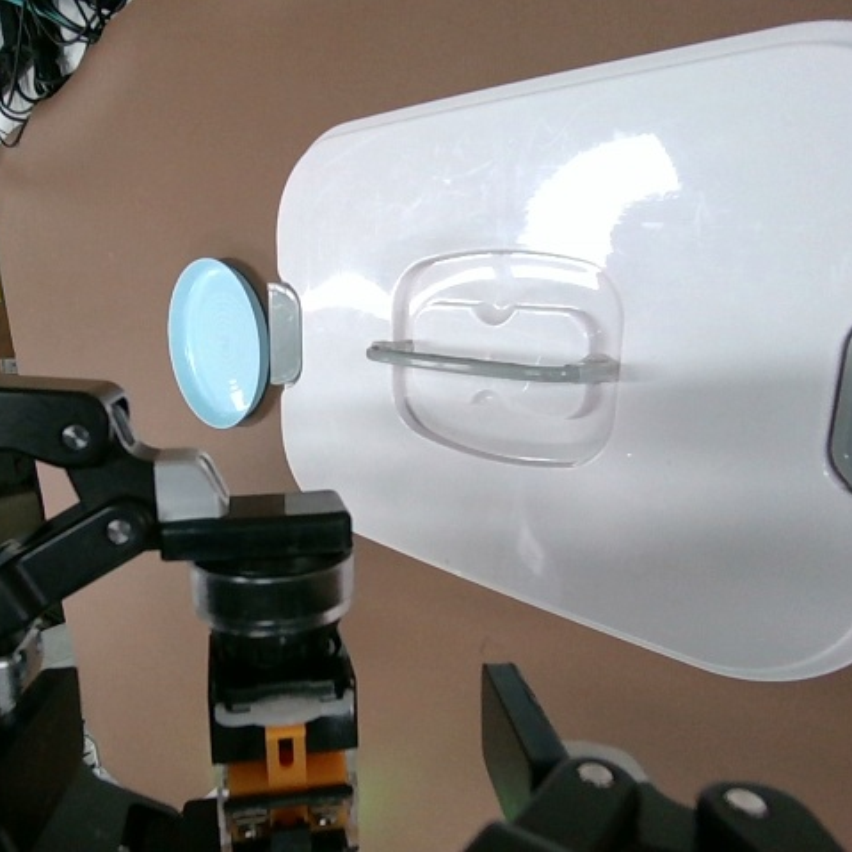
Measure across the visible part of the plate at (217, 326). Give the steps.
True size: about 17.8 cm
Edge pixels: (218, 262), (218, 427)
Apparent size = 427 - 262 = 165 px
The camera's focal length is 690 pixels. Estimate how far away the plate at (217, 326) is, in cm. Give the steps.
Distance from the camera = focal length * true size / apparent size = 690 * 17.8 / 165 = 74.4 cm
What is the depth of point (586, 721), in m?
0.489
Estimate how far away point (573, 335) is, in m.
0.290
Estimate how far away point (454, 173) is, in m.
0.320
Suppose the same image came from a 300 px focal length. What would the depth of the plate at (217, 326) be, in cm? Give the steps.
Distance from the camera = focal length * true size / apparent size = 300 * 17.8 / 165 = 32.4 cm
